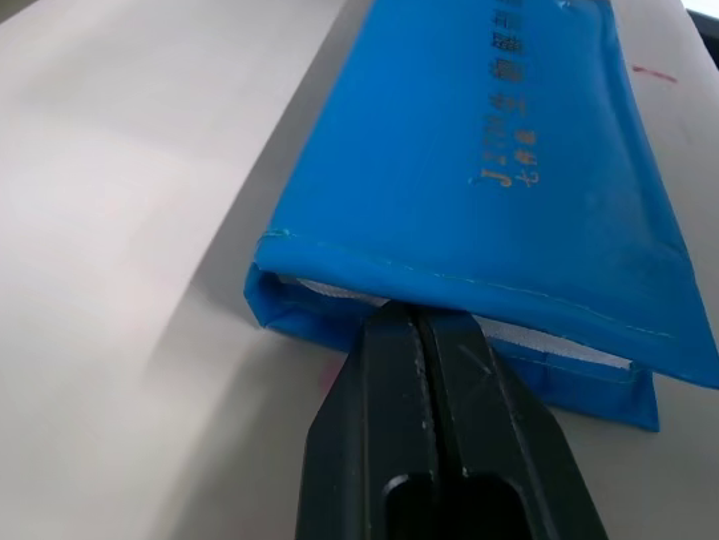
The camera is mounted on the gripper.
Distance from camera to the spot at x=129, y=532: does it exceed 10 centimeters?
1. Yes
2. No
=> 2
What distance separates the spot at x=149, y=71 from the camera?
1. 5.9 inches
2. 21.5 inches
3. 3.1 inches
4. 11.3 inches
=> 1
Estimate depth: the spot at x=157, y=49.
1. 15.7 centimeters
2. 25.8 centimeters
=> 1
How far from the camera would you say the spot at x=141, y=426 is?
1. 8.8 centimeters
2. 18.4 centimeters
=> 1
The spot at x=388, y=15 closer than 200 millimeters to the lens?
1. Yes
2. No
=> 1
